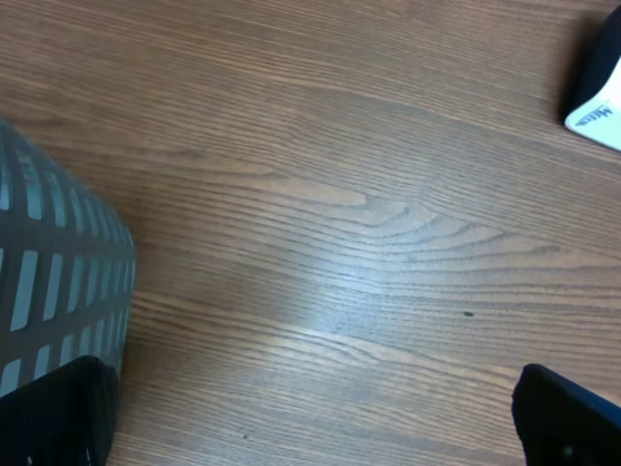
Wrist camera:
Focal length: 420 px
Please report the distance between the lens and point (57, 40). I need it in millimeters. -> Around 352 mm
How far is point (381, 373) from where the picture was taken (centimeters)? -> Around 35.7 cm
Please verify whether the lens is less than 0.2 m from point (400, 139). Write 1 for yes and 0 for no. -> 0
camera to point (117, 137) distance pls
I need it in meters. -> Around 0.350 m
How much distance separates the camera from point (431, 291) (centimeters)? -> Around 36.7 cm
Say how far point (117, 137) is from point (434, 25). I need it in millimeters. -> Around 302 mm
